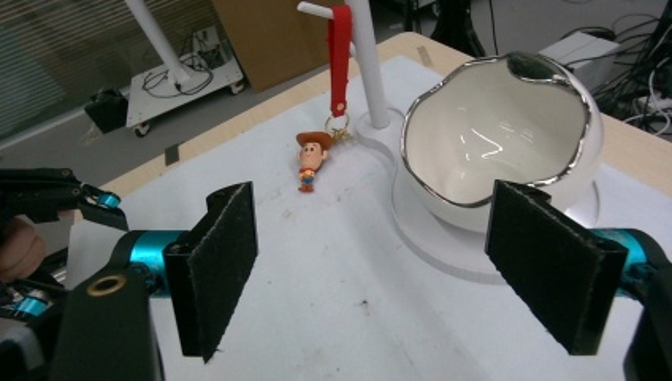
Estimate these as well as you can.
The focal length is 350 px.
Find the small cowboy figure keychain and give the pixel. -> <313, 159>
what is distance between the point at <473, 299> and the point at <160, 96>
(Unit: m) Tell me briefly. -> roughly 2.095 m
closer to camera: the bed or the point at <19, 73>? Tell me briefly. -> The camera can't see the bed from here.
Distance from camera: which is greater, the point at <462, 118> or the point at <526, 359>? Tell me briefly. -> The point at <462, 118> is the more distant one.
